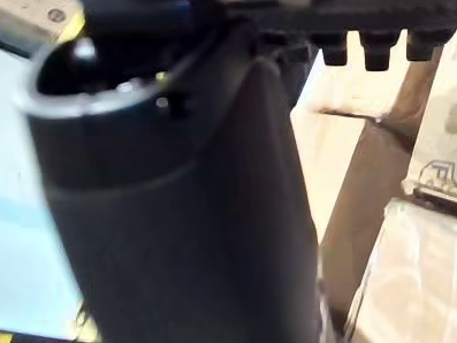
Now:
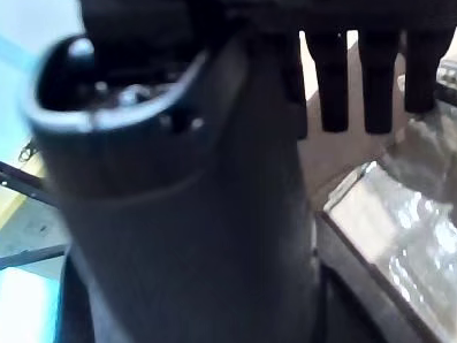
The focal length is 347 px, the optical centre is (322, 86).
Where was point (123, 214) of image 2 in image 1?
on the gripper
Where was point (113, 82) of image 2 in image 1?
on the gripper
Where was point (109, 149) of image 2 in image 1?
on the gripper
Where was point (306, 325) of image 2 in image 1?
out of view
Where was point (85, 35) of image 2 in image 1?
on the gripper
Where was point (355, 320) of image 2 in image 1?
out of view
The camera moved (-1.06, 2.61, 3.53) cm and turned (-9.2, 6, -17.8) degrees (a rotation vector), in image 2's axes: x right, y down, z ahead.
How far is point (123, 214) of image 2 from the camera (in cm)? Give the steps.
In image 1: it moves with the camera, so can't triangulate
Estimated depth ≈ 4.8 cm
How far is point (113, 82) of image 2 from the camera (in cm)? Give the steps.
In image 1: it moves with the camera, so can't triangulate
Estimated depth ≈ 5.4 cm
